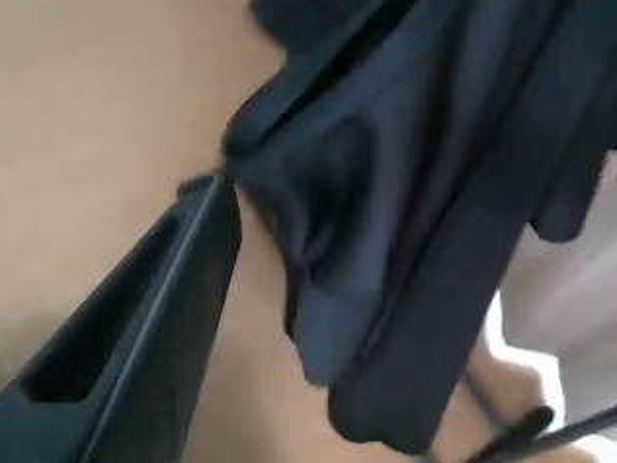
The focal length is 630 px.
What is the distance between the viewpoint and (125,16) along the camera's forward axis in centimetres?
146.1

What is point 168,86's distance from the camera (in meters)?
1.396

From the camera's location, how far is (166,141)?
1.350m

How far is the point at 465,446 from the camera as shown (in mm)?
1124

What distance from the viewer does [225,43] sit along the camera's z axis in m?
1.452

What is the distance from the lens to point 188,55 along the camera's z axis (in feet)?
4.701

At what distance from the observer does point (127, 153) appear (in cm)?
133.5

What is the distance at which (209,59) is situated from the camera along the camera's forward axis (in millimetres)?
1432

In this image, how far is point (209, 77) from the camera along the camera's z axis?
1.416 m
